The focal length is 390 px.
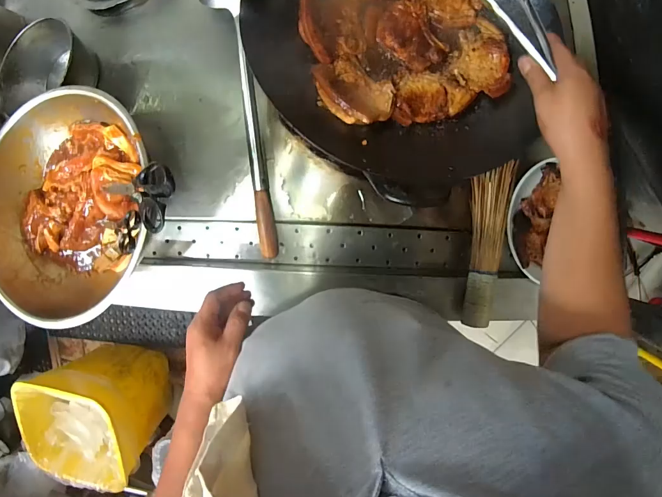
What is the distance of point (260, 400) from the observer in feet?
1.031

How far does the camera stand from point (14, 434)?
45.53 inches

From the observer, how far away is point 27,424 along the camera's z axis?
2.914 feet

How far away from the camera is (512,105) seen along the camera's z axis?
21.08 inches

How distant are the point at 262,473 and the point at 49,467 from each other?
1.223 meters

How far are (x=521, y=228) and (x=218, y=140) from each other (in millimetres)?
528

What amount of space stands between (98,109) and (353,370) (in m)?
0.530

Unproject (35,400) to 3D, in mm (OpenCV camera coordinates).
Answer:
(-934, 483, 916)

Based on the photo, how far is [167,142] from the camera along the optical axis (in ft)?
2.050

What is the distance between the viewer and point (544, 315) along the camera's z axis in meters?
0.367

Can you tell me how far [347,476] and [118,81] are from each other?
0.704m

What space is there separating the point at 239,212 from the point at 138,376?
2.857ft

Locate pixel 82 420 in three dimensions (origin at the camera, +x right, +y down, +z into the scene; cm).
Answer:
(-78.5, 55.0, 97.7)

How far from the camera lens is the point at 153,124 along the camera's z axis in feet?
2.020

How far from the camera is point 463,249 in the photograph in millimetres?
656

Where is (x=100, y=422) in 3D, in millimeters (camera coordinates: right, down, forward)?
(-741, 566, 1024)

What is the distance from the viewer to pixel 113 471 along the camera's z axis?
91.6 centimetres
